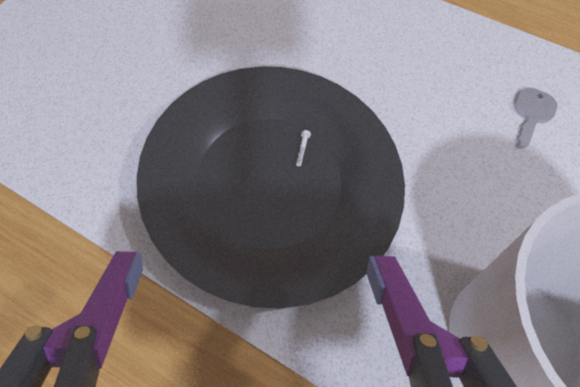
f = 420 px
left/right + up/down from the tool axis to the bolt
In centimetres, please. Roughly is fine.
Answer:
It needs 3 centimeters to the right and 1 centimeter up.
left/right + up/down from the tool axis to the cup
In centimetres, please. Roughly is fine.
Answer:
It needs 15 centimeters to the right and 5 centimeters down.
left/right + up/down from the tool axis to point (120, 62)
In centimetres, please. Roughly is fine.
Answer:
It needs 9 centimeters to the left and 4 centimeters up.
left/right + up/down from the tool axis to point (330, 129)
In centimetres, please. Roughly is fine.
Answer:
It needs 5 centimeters to the right and 1 centimeter up.
